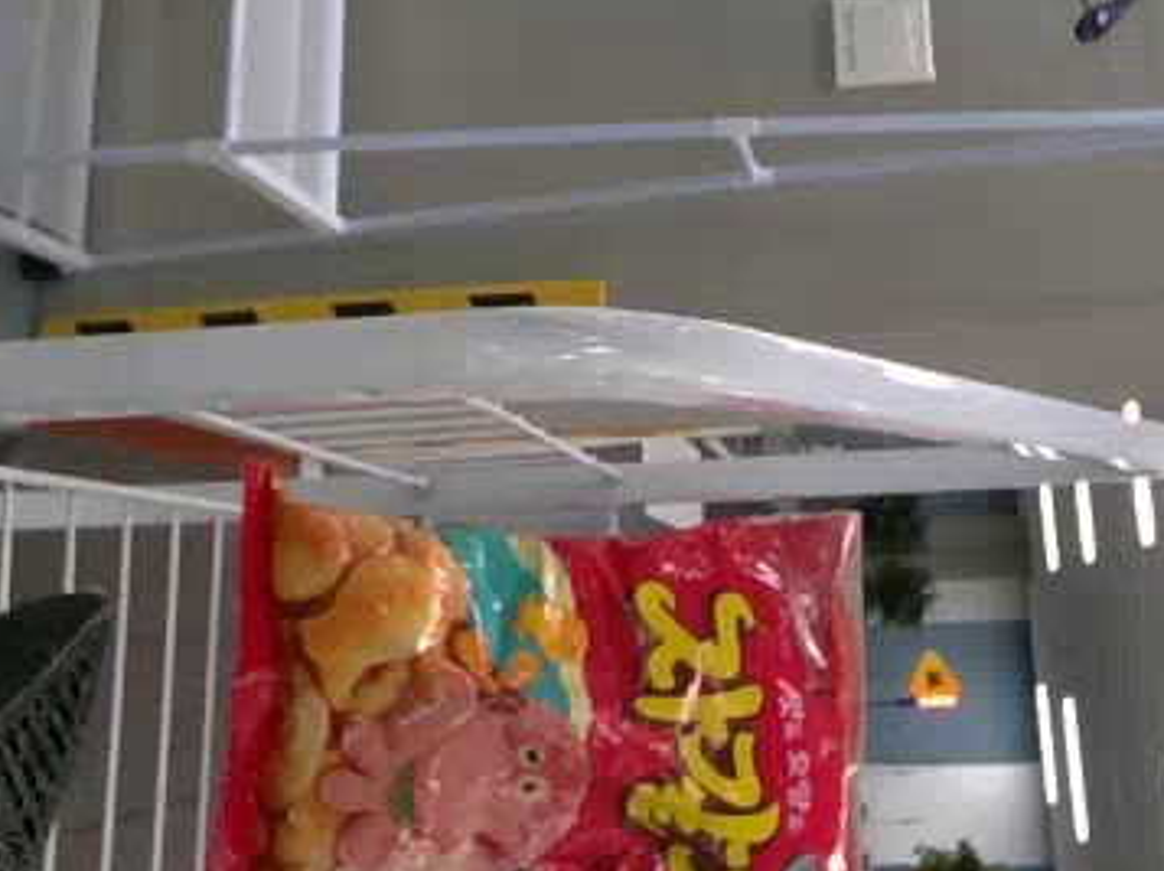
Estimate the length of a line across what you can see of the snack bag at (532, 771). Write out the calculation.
Real size ≈ 20.3 cm
Edge pixels: (228, 766), (851, 778)
Apparent size = √((851 - 228)² + (778 - 766)²) = 623 px
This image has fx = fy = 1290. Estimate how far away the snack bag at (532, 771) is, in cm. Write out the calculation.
Depth = focal length · real size / apparent size = 1290 · 20.3 / 623 = 42.0 cm
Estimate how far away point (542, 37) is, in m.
1.715
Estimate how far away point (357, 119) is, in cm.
173.9
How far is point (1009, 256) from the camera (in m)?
1.496
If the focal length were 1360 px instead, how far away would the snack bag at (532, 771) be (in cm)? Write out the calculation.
Depth = focal length · real size / apparent size = 1360 · 20.3 / 623 = 44.3 cm
